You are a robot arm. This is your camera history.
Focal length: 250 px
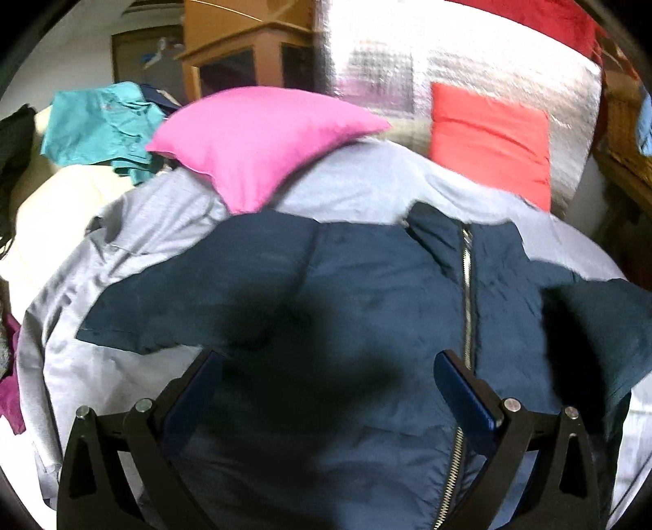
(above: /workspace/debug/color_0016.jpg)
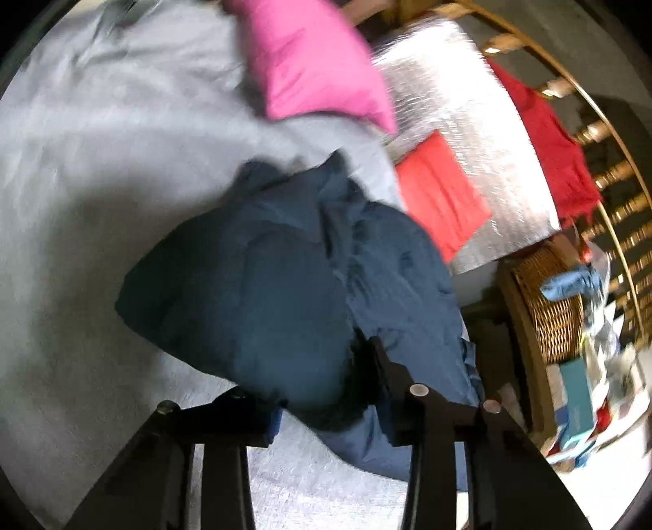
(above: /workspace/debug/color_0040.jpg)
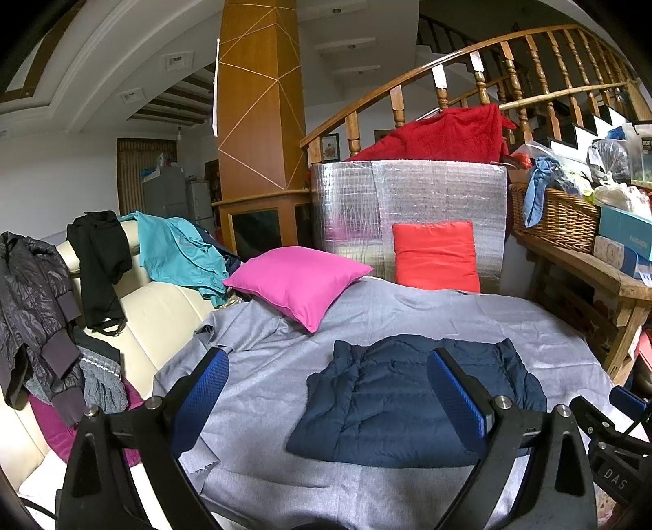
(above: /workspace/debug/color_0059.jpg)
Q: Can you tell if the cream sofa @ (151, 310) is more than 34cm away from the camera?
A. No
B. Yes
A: B. Yes
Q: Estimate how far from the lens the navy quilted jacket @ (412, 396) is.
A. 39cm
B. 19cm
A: A. 39cm
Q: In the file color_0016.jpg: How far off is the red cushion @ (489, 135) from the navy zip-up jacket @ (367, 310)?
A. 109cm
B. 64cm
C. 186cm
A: B. 64cm
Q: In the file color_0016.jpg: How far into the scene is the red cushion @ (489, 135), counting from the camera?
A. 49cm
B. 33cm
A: A. 49cm
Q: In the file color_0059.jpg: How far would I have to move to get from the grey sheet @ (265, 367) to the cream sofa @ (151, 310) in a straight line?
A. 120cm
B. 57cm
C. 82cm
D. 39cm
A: D. 39cm
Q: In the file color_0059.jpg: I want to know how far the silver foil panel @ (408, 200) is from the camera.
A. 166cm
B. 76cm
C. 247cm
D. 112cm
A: D. 112cm
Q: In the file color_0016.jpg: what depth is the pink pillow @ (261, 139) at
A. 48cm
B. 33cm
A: B. 33cm
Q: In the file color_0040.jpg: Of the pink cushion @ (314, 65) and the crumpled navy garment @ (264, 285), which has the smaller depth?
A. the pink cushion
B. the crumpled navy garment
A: B. the crumpled navy garment
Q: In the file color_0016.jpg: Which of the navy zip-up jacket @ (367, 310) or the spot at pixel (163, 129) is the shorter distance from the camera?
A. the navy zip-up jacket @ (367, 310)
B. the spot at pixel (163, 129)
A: A. the navy zip-up jacket @ (367, 310)
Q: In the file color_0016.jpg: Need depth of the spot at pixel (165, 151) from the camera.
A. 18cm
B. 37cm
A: B. 37cm
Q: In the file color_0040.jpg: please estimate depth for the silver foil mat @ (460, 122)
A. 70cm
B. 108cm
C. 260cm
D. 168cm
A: A. 70cm
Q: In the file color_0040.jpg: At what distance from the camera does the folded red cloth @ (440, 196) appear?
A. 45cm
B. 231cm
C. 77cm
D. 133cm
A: C. 77cm
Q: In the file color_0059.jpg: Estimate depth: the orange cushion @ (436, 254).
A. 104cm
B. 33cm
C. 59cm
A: A. 104cm
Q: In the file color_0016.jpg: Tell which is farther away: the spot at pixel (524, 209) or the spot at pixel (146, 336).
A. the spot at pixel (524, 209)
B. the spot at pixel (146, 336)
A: A. the spot at pixel (524, 209)
